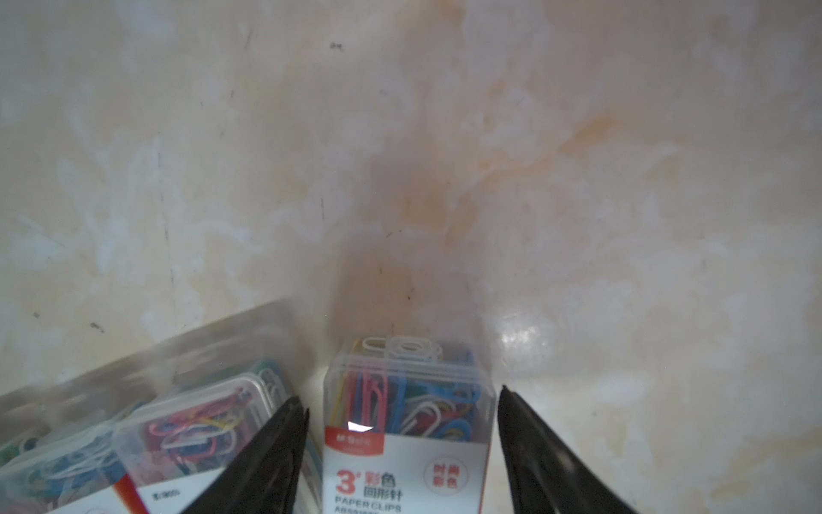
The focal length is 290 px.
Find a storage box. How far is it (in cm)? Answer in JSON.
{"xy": [409, 402], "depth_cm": 8.4}
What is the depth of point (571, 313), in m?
0.102
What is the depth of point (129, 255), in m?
0.108
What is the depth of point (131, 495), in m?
0.099
